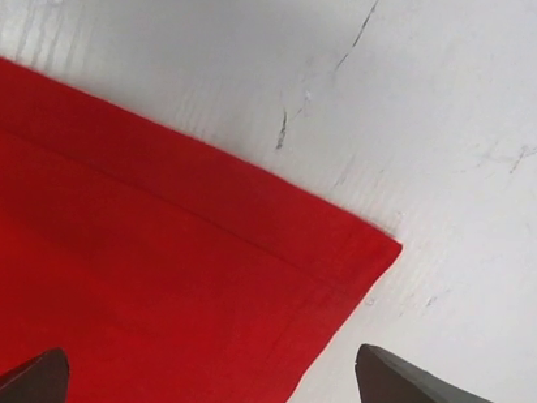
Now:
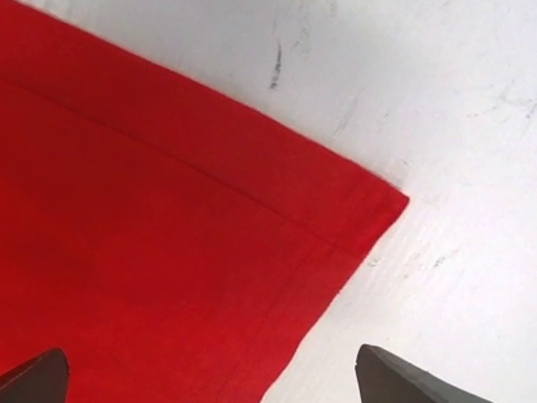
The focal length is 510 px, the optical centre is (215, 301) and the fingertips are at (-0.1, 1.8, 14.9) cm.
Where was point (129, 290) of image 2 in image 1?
[144, 327]
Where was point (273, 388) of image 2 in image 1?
out of view
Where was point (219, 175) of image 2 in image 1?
[227, 224]
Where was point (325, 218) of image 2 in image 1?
[325, 262]
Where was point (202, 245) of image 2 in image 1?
[211, 287]
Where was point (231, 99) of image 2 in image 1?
[237, 158]
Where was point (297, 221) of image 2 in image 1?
[299, 265]
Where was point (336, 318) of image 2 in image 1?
[337, 353]
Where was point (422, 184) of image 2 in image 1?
[415, 232]
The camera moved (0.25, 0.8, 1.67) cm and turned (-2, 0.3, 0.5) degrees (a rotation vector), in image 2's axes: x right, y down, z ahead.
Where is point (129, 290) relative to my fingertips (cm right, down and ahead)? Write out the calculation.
Match in image 1: (144, 327)
Lens distortion: small
Without the rotation = (144, 327) rotated by (2, -0.3, -0.5) degrees = (142, 310)
Shift in y = 310 - 290 = 20 px
Pixels from centre = 310 - 301 = 9 px
Depth = (focal length * move down - pixels from centre * move ahead) / shift = (510 * 0.8 - 9 * 1.67) / 20 = (408 - 15.03) / 20 = 392.97 / 20 = 19.6 cm
Right of the camera = (x - centre x) * depth / focal length = (129 - 215) * 19.6 / 510 = -3.3 cm
Down from the camera = (y - centre y) * depth / focal length = (290 - 301) * 19.6 / 510 = -0.4 cm
From the fingertips = (right, down, depth) - fingertips = (-3.3, -0.4, 19.6) - (-0.1, 1.8, 14.9) = (-3.2, -2.2, 4.7) cm
Between the fingers? no
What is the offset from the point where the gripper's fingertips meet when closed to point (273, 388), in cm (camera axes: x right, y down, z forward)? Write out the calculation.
Match in image 1: out of view, so can't triangulate
Depth by eye: about 23.0 cm
Right of the camera = (x - centre x) * depth / focal length = (273 - 215) * 23.0 / 510 = 2.6 cm
Down from the camera = (y - centre y) * depth / focal length = (388 - 301) * 23.0 / 510 = 3.9 cm
From the fingertips = (right, down, depth) - fingertips = (2.6, 3.9, 23.0) - (-0.1, 1.8, 14.9) = (2.7, 2.1, 8.1) cm
Between the fingers? no
